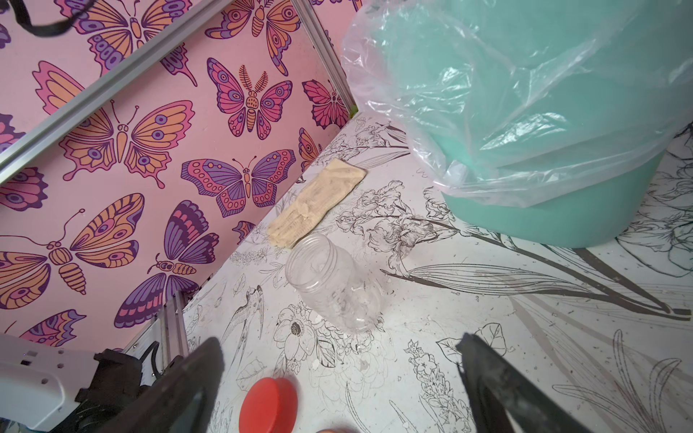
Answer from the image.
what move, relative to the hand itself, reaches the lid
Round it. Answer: Left: 9 cm, down: 24 cm, forward: 10 cm
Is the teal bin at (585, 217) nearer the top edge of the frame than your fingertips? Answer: Yes
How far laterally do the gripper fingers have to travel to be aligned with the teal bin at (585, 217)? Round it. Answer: Right: 21 cm
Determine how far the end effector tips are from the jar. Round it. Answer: 17 cm
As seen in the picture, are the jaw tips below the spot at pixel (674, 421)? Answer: No
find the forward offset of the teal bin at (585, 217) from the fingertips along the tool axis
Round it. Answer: 13 cm
